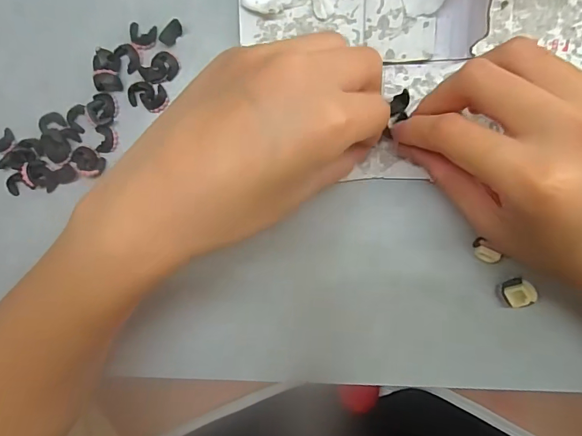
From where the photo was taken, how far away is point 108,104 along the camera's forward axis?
0.769ft

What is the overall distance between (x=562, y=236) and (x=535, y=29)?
0.398ft

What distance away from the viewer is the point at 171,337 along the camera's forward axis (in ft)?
0.775

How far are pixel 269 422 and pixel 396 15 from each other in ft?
1.157

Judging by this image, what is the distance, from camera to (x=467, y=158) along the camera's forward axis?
16.5cm

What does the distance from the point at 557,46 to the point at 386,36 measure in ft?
0.291

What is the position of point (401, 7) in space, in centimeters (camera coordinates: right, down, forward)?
(5.9, -11.2, 21.4)

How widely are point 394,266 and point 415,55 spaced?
0.383 feet

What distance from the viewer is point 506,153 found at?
15.4cm

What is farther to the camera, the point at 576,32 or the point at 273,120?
the point at 576,32

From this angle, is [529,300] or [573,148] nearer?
[573,148]

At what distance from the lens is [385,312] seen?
0.769ft

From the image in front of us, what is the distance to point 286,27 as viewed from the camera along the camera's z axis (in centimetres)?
22.6

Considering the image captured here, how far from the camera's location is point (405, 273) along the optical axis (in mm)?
232

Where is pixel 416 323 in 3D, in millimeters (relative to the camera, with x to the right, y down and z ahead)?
(74, 62, 236)

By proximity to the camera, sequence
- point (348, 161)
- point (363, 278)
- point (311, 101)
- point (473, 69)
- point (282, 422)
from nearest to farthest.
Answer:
1. point (311, 101)
2. point (473, 69)
3. point (348, 161)
4. point (363, 278)
5. point (282, 422)

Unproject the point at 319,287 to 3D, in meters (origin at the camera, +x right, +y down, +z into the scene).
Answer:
(0.017, 0.041, 0.239)

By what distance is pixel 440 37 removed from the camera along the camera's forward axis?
0.709 feet

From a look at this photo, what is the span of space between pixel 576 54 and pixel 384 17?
10.2 cm

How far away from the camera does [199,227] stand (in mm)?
149

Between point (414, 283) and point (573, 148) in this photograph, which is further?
point (414, 283)

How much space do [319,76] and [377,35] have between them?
9.7 cm

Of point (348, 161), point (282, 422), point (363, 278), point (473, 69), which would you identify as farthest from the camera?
point (282, 422)
